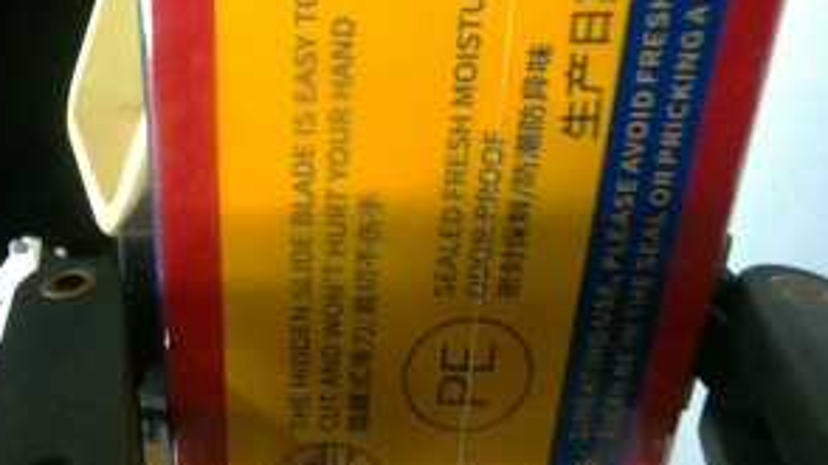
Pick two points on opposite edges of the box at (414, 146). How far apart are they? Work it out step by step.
Actual size ≈ 6.3 cm
Edges: (156, 146), (744, 146)
Apparent size = 744 - 156 = 588 px
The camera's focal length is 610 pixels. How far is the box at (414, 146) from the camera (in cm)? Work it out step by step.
Distance = focal length × actual size / apparent size = 610 × 6.3 / 588 = 6.5 cm
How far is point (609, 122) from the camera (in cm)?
6.4
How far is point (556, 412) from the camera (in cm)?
7.6
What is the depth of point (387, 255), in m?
0.07
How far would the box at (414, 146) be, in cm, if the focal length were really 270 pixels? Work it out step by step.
Distance = focal length × actual size / apparent size = 270 × 6.3 / 588 = 2.9 cm
